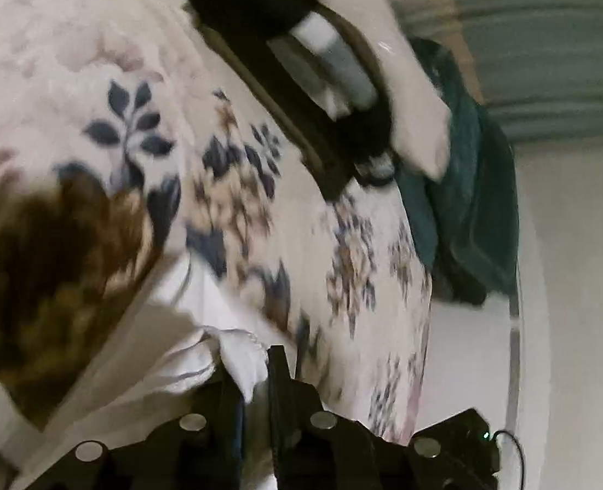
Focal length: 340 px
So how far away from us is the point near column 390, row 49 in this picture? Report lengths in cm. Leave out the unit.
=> 25.4
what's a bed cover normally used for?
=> covering a bed and keeping it clean or warm
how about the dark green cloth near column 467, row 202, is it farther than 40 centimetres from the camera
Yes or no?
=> yes
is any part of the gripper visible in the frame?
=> yes, along the bottom edge
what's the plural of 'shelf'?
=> shelves
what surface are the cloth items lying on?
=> They're on what looks like a bed with a patterned fabric cover.
